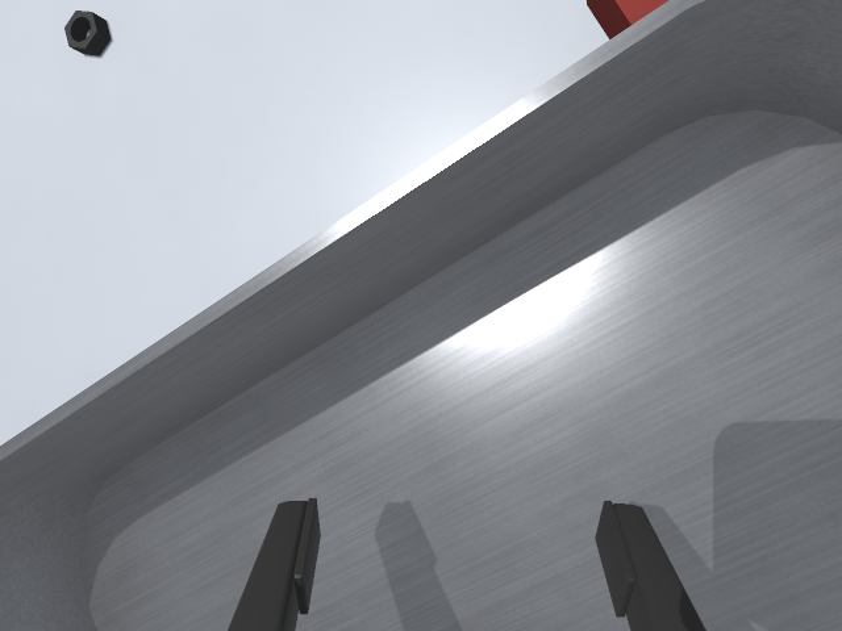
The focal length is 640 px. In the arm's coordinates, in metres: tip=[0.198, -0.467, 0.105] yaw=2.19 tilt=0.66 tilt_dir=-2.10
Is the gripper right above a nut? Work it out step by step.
Nut: at (80, 30)
Spot straight below the gripper: (485, 488)
Offset right in the image ≈ -0.148 m
Offset up in the image ≈ 0.151 m
Image right, in the arm's axes = (cos(yaw), sin(yaw)) = (cos(2.19), sin(2.19)) = (-0.580, 0.814)
Image up, in the arm's axes = (-sin(yaw), cos(yaw)) = (-0.814, -0.580)
Move = offset right × image right + offset up × image up = -0.148 × (-0.580, 0.814) + 0.151 × (-0.814, -0.580) = (-0.037, -0.208) m
Target = tip + move = (0.198, -0.467) + (-0.037, -0.208) = (0.161, -0.675) m
Length of the move = √((-0.037)² + (-0.208)²) = 0.211 m
Lined up (within 0.02 m)? 0.211 ≥ 0.02, so no
